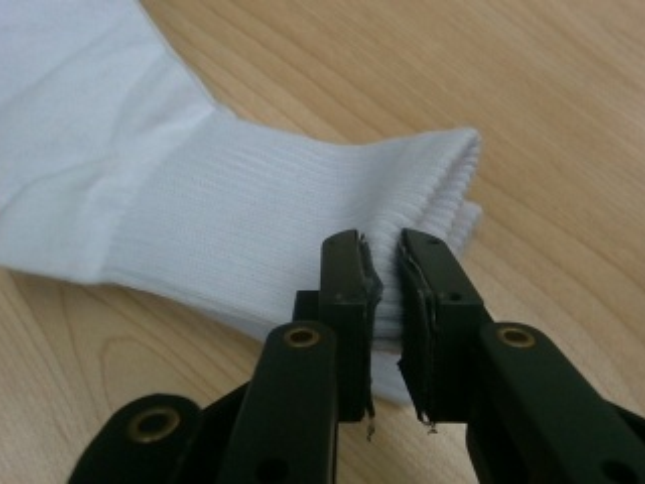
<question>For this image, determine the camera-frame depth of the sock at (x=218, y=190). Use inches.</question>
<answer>I'd estimate 5.6 in.</answer>
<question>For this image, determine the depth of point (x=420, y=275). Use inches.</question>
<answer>I'd estimate 3.3 in.</answer>
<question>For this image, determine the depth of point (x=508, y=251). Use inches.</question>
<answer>I'd estimate 5.9 in.</answer>
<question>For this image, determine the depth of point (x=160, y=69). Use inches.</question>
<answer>I'd estimate 7.0 in.</answer>
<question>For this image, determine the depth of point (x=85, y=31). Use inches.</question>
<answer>I'd estimate 7.5 in.</answer>
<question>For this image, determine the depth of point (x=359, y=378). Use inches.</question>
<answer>I'd estimate 3.0 in.</answer>
